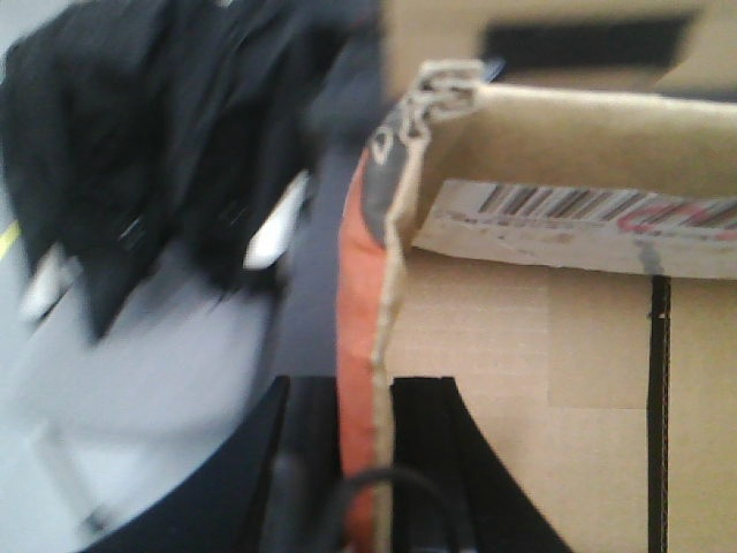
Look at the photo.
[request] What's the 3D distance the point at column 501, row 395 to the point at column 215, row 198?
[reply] That's roughly 633 mm.
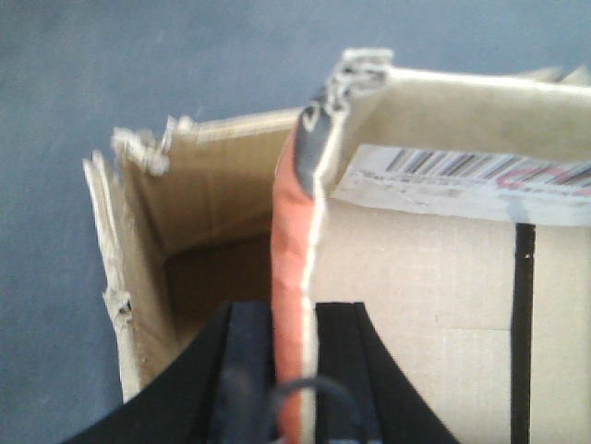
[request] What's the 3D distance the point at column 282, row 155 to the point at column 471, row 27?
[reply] That's roughly 614 mm.
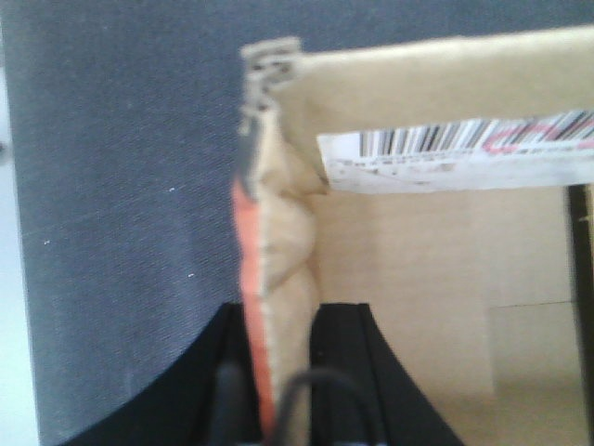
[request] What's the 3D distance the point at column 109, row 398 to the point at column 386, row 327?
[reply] That's roughly 165 mm.
